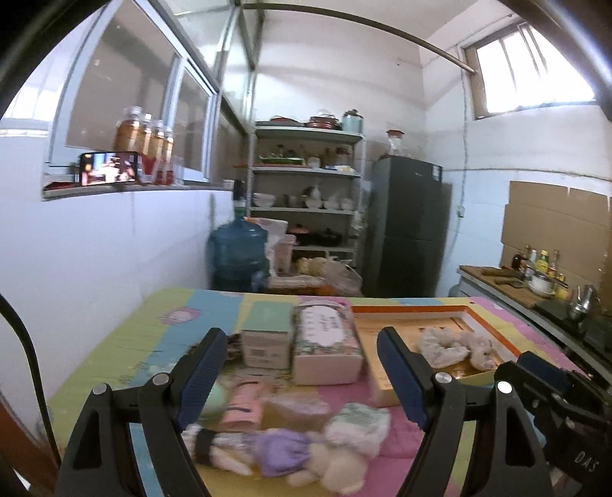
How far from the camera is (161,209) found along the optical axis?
55.8cm

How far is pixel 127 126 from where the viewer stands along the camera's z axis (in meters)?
0.33

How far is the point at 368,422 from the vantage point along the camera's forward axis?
0.18m

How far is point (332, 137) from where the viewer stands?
1.96 meters

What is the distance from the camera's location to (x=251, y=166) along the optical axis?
1.83 m

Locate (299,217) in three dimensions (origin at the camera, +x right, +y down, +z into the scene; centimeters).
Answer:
(-4.3, -47.9, 225.7)

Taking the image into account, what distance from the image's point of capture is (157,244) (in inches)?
21.63

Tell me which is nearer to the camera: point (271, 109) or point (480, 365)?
point (480, 365)

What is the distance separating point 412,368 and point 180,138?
1.09 metres

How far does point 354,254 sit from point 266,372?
75.64 inches

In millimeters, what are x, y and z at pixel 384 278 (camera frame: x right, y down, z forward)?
(731, 105, 2049)

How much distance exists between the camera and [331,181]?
7.217 ft

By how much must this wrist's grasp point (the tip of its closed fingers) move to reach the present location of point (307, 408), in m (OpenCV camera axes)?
(0.004, 0.105, 0.072)

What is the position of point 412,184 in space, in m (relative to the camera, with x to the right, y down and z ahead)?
(0.941, -0.713, 1.798)

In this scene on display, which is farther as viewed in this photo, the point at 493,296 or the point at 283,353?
the point at 493,296

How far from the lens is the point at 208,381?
84 millimetres

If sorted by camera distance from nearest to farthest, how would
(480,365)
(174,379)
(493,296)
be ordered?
(174,379)
(480,365)
(493,296)

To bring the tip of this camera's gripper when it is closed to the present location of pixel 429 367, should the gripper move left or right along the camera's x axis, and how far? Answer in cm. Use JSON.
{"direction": "right", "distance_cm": 5.0}

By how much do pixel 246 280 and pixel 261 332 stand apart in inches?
31.93

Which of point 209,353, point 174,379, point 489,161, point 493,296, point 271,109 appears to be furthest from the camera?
point 271,109

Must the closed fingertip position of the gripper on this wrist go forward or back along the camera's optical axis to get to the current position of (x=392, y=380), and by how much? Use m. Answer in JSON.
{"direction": "back", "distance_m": 0.040}

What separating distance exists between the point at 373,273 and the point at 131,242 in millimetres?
2014

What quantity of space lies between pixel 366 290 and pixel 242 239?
1577 millimetres

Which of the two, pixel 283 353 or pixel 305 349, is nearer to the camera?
pixel 305 349

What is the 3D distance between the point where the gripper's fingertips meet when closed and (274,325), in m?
0.18

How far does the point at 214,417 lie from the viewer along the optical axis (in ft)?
0.65

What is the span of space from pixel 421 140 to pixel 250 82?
2.02 m
